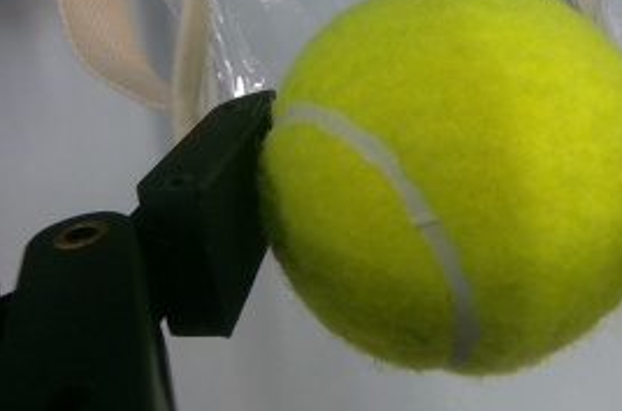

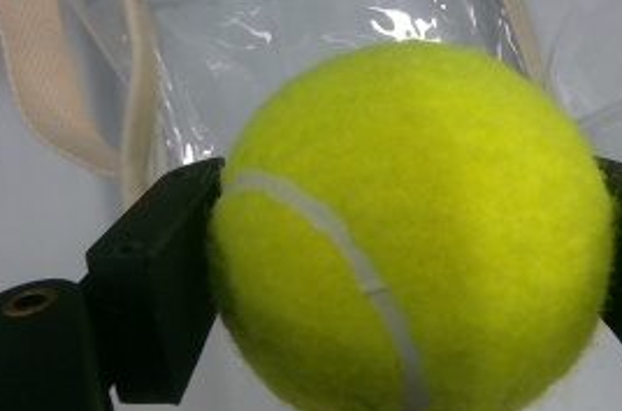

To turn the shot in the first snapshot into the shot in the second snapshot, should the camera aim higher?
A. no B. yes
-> B
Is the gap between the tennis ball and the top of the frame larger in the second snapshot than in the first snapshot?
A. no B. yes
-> B
